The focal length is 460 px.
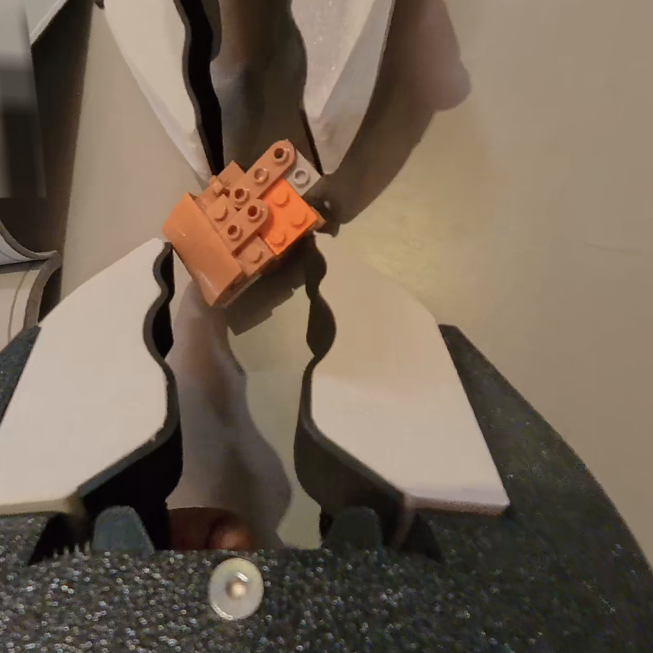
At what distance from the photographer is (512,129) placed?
150mm

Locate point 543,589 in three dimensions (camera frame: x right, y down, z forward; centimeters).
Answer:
(2.4, 3.0, 6.3)

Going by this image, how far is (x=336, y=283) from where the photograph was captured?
4.21 inches

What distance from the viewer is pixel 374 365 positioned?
3.46 inches

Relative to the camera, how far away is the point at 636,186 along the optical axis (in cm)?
14.4

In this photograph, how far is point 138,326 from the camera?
3.44 inches

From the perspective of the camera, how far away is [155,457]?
6.9cm

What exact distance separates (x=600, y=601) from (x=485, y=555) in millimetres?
12

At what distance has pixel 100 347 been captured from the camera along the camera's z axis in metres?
0.082

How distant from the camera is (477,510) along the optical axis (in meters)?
0.070

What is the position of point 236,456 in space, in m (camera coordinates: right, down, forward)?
(-0.030, 0.040, 0.146)

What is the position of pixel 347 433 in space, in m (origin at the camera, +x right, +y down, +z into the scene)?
(0.002, 0.016, 0.076)

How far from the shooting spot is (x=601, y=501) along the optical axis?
0.073m

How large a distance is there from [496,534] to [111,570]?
48 millimetres
